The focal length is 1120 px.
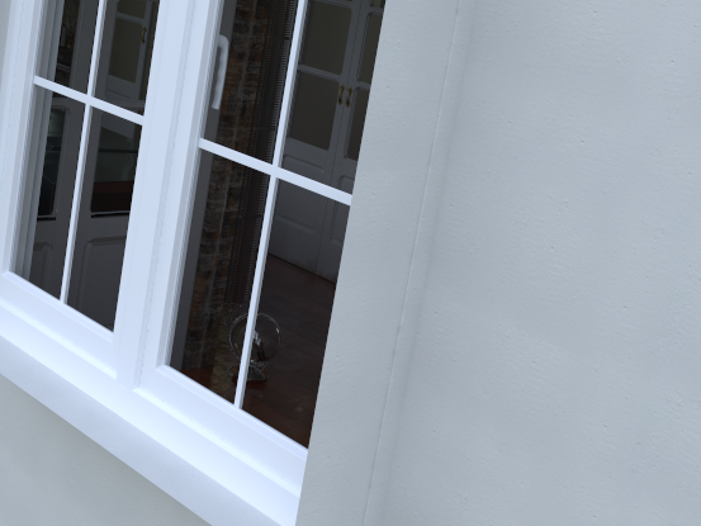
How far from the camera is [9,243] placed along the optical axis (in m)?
3.24

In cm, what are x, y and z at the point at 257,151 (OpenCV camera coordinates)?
(-40, -48, 487)

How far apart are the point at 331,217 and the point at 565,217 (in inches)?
179

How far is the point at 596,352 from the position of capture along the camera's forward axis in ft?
6.72

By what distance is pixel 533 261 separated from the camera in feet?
6.98

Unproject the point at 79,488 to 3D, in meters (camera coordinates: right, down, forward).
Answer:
(-0.75, 0.62, 3.28)

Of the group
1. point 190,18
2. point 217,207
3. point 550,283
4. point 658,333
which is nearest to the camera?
point 658,333

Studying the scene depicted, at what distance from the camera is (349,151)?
6.46 m

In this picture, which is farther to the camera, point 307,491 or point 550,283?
point 307,491

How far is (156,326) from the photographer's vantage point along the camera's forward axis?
2769 mm

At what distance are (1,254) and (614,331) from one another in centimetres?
191

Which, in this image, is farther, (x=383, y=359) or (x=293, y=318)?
(x=293, y=318)

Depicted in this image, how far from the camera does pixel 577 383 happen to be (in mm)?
2082

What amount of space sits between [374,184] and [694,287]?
61 cm

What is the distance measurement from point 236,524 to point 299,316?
350 centimetres

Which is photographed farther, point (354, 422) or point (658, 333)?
point (354, 422)

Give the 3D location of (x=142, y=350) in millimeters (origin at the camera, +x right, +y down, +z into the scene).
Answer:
(-502, 209, 2807)

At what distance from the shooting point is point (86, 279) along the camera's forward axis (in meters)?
4.53

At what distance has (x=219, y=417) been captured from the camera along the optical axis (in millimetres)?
2625

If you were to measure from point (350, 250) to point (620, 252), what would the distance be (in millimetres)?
501

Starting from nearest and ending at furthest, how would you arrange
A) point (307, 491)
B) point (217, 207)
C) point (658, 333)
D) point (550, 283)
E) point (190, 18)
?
1. point (658, 333)
2. point (550, 283)
3. point (307, 491)
4. point (190, 18)
5. point (217, 207)

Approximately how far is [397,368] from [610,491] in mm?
512

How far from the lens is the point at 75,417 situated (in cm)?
283
